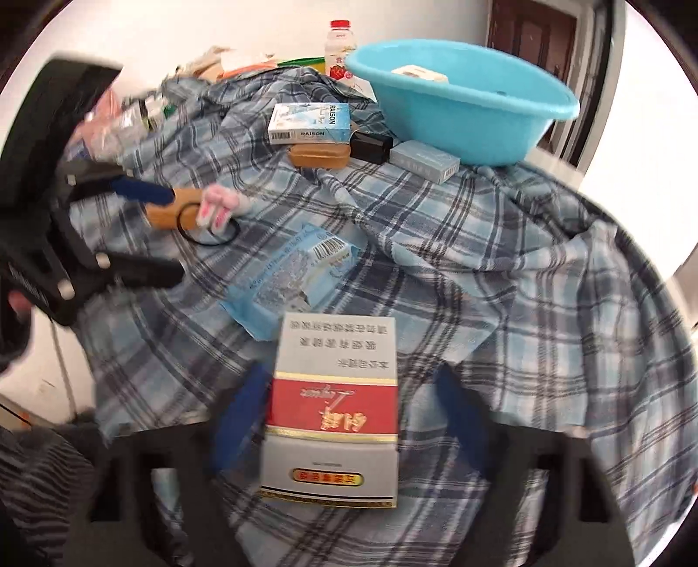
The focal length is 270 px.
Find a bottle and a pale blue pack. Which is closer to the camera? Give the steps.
Bottle: at (335, 70), depth ≈ 40.2 cm
Pale blue pack: at (301, 274), depth ≈ 14.4 cm
Depths: 14.4 < 40.2
Closer to the camera: pale blue pack
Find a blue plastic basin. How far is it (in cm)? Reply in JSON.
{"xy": [497, 105], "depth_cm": 15.5}
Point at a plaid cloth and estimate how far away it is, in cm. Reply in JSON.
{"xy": [502, 276], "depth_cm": 16.4}
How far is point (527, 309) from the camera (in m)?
0.159
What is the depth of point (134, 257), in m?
0.100
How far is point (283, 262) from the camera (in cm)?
14.1
